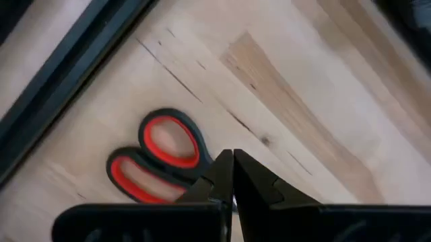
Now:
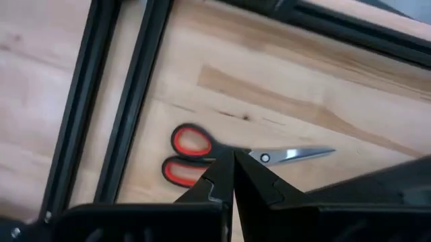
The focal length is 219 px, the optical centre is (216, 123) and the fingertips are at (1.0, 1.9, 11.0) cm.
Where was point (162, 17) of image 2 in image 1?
out of view
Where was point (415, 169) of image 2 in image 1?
out of view
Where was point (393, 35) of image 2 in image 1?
out of view
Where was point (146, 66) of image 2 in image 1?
out of view
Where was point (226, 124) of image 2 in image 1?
[233, 135]
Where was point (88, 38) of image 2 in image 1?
out of view
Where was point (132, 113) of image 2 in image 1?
[91, 54]
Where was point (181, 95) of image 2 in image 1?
[187, 61]
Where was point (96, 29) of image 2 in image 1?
out of view
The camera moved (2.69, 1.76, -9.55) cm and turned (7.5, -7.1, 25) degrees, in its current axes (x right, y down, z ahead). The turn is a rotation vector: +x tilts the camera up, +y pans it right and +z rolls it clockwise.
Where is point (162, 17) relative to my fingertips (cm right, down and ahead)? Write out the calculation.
Same point in image 1: out of view, so can't triangulate
Depth by eye: about 22.2 cm
Right of the camera = (x - centre x) * depth / focal length = (162 - 216) * 22.2 / 219 = -5.5 cm
Down from the camera = (y - centre y) * depth / focal length = (17 - 123) * 22.2 / 219 = -10.7 cm
From the fingertips = (right, down, depth) - fingertips = (-5.5, -10.7, 22.2) - (1.0, 1.9, 11.0) = (-6.5, -12.6, 11.2) cm
Between the fingers? no
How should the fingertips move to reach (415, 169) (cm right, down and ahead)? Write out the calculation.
Same point in image 1: out of view, so can't triangulate
Depth by eye: about 23.8 cm
Right of the camera: about 21.9 cm
Down from the camera: about 5.2 cm
From the fingertips = (right, down, depth) - fingertips = (21.9, 5.2, 23.8) - (1.0, 1.9, 11.0) = (20.9, 3.3, 12.8) cm
Between the fingers? no
